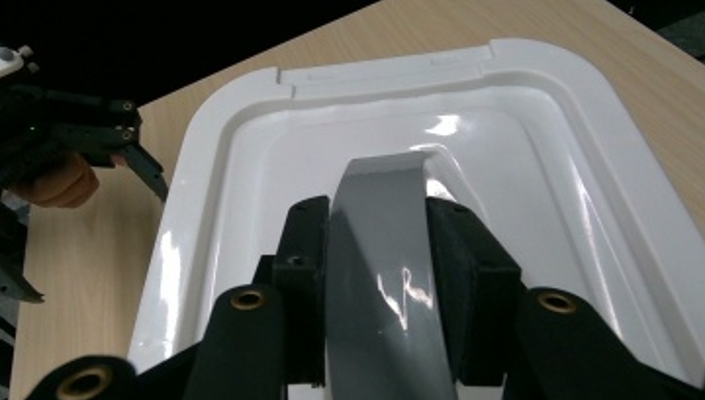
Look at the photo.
At what distance from the camera does the white lid at (x=212, y=210) appear? Answer in centimetres.
=> 15.3 cm.
At what distance from the camera does the spot at pixel (x=110, y=183) appear? Answer in centimetres.
=> 41.4 cm.
At what distance from the camera does the spot at pixel (x=61, y=281) appear? Answer in centimetres.
=> 35.9 cm.
At what distance from the camera does the spot at pixel (x=451, y=30) appear? Answer in centimetres.
=> 43.5 cm.
At what distance from the camera does the spot at pixel (x=130, y=314) appear? Answer in centimetres.
=> 32.8 cm.
At what distance from the camera does the spot at pixel (x=243, y=183) appear? Answer in centimetres.
=> 16.5 cm.
Which is farther out, the spot at pixel (x=263, y=100) or the spot at pixel (x=161, y=259)?
=> The spot at pixel (x=263, y=100).
Work out how far the spot at pixel (x=243, y=183) is from the white lid at (x=212, y=210). Answer in centimetres.
=> 1.8 cm.
